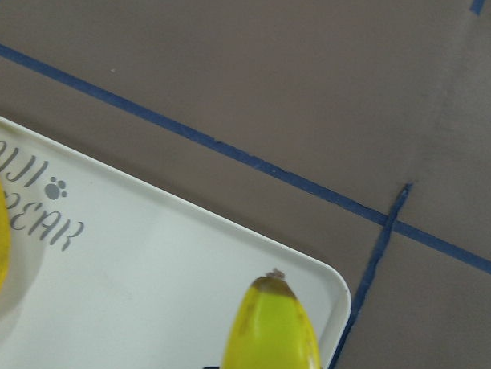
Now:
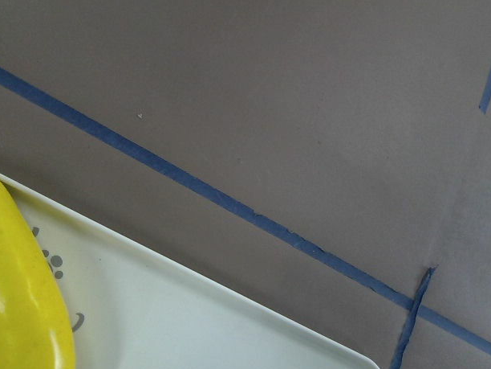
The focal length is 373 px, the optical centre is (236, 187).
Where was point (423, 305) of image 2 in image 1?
[398, 220]
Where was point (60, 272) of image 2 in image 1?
[65, 192]
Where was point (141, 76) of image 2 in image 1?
[112, 37]
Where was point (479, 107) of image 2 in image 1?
[470, 9]
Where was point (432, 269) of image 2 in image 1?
[410, 185]
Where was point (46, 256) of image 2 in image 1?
[52, 180]
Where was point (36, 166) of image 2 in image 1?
[42, 117]
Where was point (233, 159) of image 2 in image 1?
[194, 96]
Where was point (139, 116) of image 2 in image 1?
[113, 69]
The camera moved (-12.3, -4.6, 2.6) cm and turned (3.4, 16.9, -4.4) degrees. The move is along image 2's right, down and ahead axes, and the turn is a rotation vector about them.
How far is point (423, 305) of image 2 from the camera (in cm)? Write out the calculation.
Same point in image 1: (398, 220)
Lens distortion: small
Without the rotation = (398, 220) rotated by (-3.4, -16.9, 4.4) degrees = (276, 247)
Parallax in x = 276 - 423 = -147 px
Pixels from centre = 276 - 236 = 40 px
Depth = (focal length * move right - pixels from centre * move ahead) / parallax = (373 * (-12.3) - 40 * 2.6) / (-147) = (-4587.9 - 104) / (-147) = -4691.9 / (-147) = 31.9 cm
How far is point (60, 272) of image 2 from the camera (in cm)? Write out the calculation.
Same point in image 1: (65, 192)
Lens distortion: small
Without the rotation = (65, 192) rotated by (-3.4, -16.9, 4.4) degrees = (-96, 197)
Parallax in x = -96 - 60 = -156 px
Pixels from centre = -96 - 236 = -332 px
Depth = (focal length * move right - pixels from centre * move ahead) / parallax = (373 * (-12.3) - (-332) * 2.6) / (-156) = (-4587.9 - (-863.2)) / (-156) = -3724.7 / (-156) = 23.9 cm
